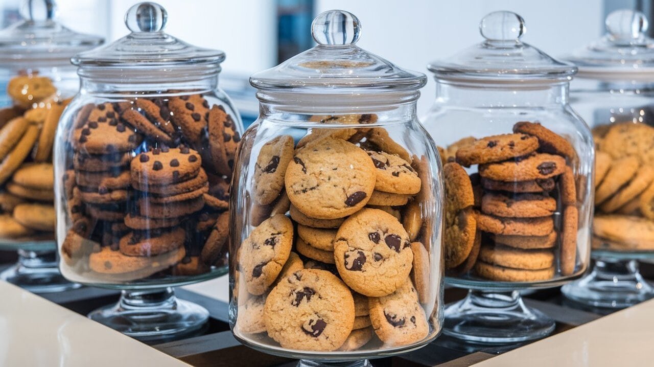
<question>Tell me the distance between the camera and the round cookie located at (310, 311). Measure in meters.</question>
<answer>1.045</answer>
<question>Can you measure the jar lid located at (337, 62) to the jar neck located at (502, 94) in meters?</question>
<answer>0.231</answer>
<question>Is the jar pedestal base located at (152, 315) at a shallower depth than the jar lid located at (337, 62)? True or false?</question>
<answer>false</answer>
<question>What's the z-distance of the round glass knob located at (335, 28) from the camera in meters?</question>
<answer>1.117</answer>
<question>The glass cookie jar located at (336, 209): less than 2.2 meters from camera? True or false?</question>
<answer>true</answer>
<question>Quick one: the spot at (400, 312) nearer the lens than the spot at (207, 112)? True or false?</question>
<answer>true</answer>
